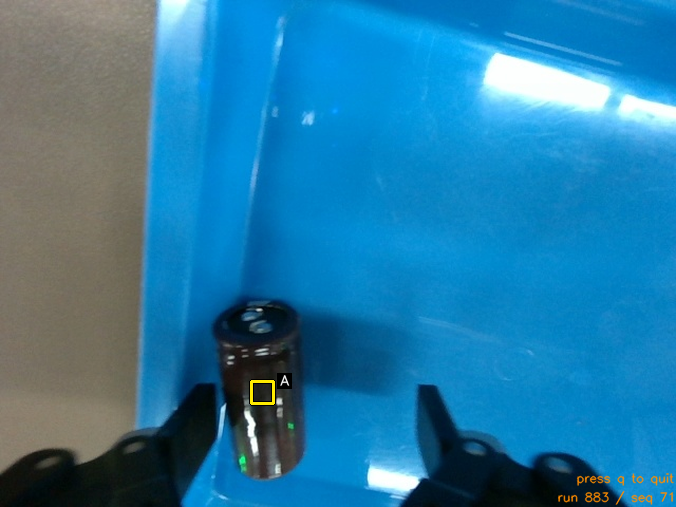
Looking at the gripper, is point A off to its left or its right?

Left.

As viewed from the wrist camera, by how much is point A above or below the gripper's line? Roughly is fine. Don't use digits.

Up: two centimetres.

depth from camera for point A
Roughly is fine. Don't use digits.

Fourteen centimetres.

